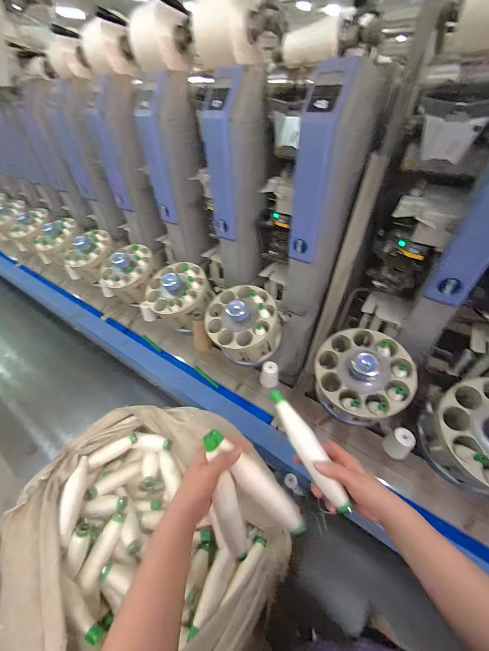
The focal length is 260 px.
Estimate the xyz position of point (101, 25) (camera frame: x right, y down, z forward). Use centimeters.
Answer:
(-57.3, -120.9, 102.6)

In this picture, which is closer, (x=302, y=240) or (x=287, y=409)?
(x=287, y=409)

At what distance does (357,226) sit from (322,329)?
1.462 feet

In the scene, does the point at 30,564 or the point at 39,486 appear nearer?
the point at 30,564

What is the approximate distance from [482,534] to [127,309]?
6.643 ft

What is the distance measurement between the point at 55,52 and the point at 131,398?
1866 millimetres

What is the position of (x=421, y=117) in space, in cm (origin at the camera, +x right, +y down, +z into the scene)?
(46.1, -54.1, 66.4)

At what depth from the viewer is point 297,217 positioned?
792mm

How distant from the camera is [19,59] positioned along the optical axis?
1.31m

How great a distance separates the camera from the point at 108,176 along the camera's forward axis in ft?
4.03

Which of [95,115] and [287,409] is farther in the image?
[95,115]

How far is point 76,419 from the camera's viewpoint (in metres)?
1.69

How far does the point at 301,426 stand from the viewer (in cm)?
40.8

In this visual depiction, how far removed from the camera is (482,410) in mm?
621

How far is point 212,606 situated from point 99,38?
189.5 centimetres

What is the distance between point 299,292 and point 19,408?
5.958 feet

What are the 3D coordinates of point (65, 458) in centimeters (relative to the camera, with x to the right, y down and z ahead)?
(-39.0, 29.0, 55.8)

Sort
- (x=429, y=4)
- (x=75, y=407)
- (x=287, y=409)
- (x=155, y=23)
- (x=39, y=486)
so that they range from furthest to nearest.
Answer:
1. (x=75, y=407)
2. (x=155, y=23)
3. (x=429, y=4)
4. (x=39, y=486)
5. (x=287, y=409)

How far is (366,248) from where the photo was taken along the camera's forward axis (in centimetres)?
98.7

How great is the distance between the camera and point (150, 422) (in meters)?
0.64

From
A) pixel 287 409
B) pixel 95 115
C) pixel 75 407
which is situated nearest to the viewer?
pixel 287 409

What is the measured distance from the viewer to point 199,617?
0.45 metres

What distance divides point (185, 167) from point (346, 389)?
1.01 meters
